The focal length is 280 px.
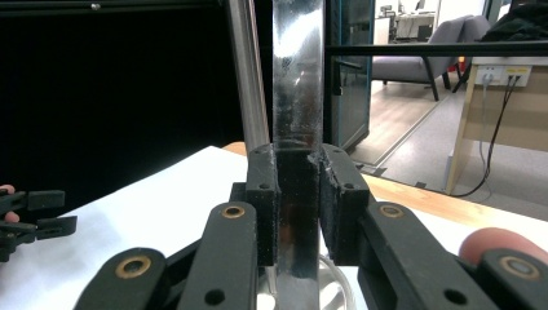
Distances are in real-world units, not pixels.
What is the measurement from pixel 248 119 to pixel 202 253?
0.485 feet

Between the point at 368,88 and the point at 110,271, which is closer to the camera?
the point at 110,271

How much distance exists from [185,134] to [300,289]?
1294mm

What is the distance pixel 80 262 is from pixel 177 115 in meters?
0.957

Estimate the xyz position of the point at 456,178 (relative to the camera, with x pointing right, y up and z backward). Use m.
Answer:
(1.037, -0.137, -1.579)

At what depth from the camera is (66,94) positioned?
0.914m

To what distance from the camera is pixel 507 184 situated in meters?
1.561

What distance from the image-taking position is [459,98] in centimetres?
297.0

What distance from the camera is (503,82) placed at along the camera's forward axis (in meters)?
1.163

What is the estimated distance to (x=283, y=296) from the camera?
9.1 cm

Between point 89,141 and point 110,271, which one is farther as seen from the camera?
point 89,141

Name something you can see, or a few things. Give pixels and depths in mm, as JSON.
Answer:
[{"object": "shiny handle", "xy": [297, 78], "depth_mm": 85}, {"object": "pole", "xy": [248, 78], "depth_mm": 185}]

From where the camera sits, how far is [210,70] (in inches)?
52.71

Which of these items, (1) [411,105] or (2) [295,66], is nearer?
(2) [295,66]

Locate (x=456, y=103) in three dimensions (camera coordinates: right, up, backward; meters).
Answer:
(1.852, 0.512, -2.818)

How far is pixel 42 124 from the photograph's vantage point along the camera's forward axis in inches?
34.73

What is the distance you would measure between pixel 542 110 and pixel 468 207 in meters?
1.100

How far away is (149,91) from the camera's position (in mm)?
1126
